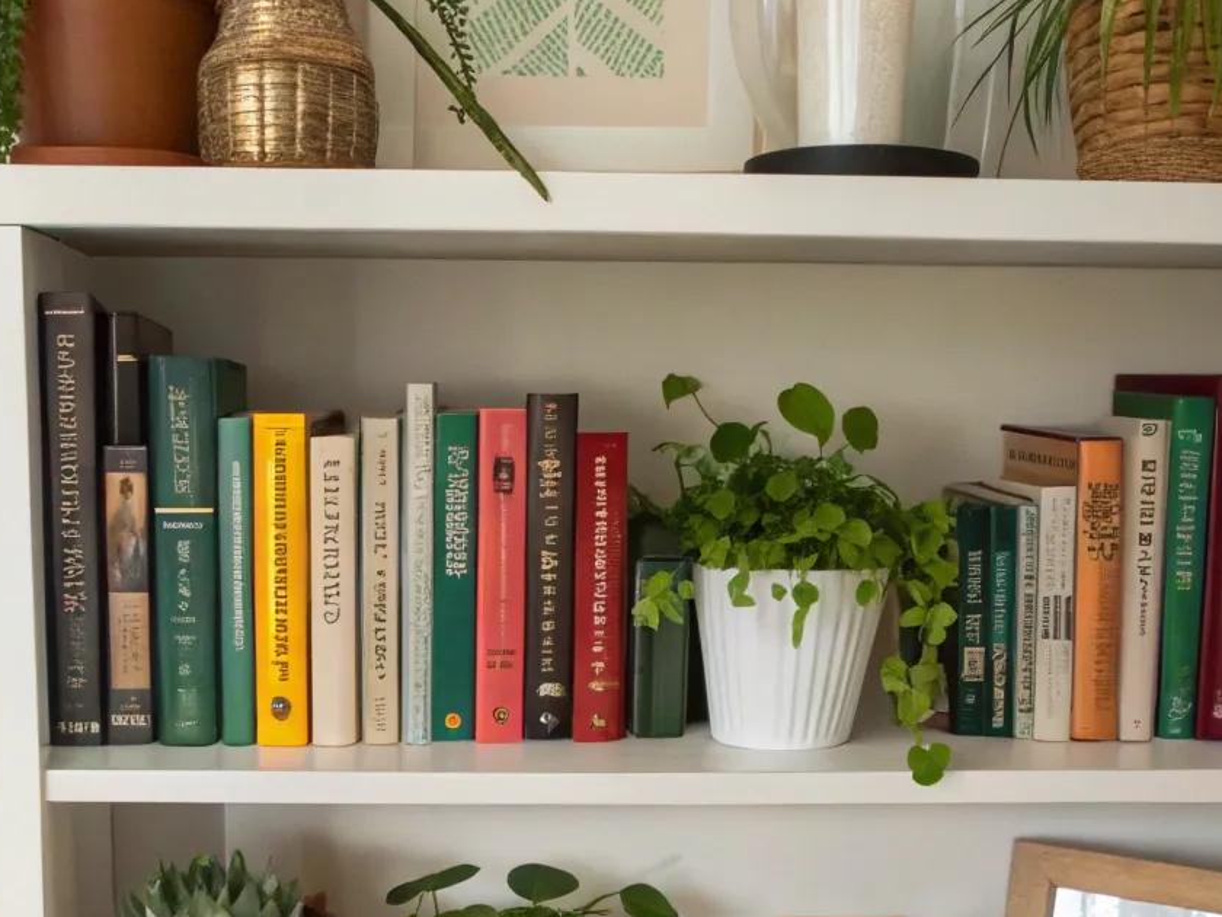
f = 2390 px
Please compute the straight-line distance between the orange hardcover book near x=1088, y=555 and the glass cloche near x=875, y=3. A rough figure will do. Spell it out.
Thirty-six centimetres.
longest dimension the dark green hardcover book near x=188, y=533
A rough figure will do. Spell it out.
Twenty-three centimetres.
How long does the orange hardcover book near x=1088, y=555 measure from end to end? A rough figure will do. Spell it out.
Twenty centimetres.
